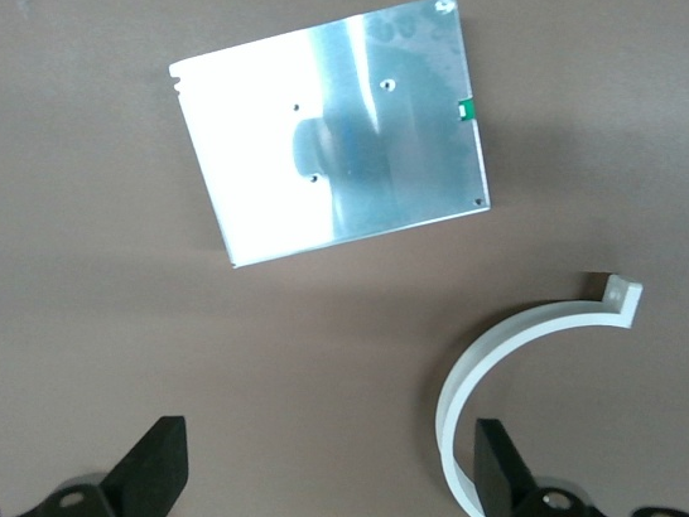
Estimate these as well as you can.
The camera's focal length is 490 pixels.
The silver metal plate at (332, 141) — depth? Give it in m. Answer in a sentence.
The distance from the camera to the silver metal plate at (332, 141) is 0.227 meters.

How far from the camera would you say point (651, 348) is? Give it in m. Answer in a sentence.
In this image, the depth of point (651, 348) is roughly 0.292 meters.

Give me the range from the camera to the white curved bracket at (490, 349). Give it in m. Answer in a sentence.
The distance from the camera to the white curved bracket at (490, 349) is 0.272 meters.

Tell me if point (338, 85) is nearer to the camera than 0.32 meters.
yes

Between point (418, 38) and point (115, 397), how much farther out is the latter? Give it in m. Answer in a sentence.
Point (115, 397) is farther from the camera than point (418, 38) by 0.099 meters.

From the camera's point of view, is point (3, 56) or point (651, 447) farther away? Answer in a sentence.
When point (651, 447) and point (3, 56) are compared by camera distance, the farther is point (651, 447).

